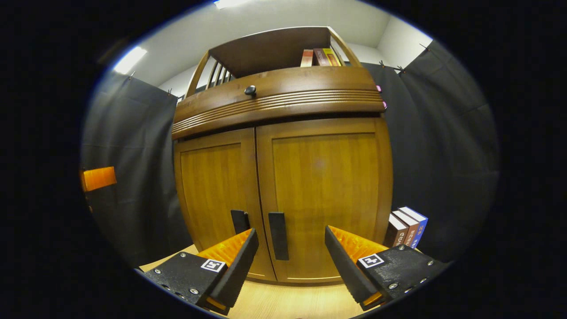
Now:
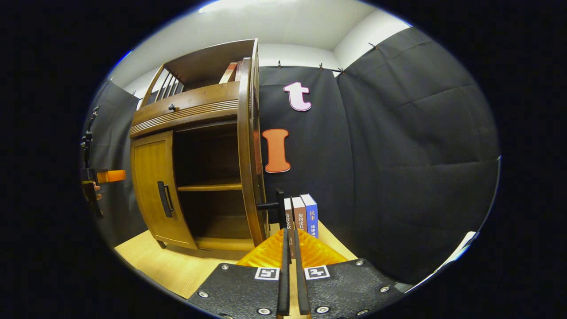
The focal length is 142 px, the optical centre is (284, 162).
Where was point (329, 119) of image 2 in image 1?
[405, 121]
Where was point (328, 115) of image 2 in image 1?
[403, 117]
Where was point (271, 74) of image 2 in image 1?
hidden
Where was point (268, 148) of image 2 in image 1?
hidden
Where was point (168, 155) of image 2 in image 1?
[251, 164]
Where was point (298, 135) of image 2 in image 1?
hidden
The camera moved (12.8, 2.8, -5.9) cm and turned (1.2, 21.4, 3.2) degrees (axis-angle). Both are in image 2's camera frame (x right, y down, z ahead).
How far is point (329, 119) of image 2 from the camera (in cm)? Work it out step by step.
In image 1: (405, 121)
Lens distortion: too large to triangulate
Depth ≈ 79.6 cm
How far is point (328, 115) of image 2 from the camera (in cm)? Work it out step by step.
In image 1: (403, 117)
Lens distortion: too large to triangulate
Depth ≈ 79.6 cm
